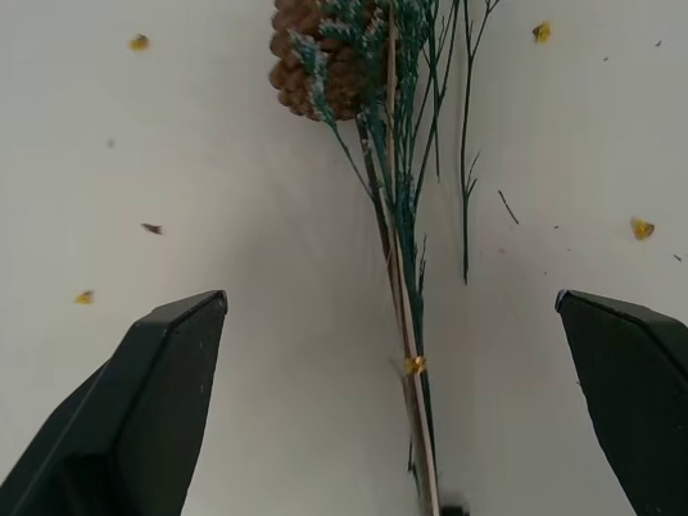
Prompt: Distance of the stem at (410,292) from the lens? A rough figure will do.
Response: about 16 cm

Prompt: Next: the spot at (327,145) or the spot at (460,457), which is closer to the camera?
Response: the spot at (460,457)

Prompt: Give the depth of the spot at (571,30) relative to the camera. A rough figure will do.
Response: about 17 cm

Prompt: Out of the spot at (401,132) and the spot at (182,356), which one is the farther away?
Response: the spot at (401,132)

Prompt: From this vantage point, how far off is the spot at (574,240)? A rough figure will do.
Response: about 16 cm

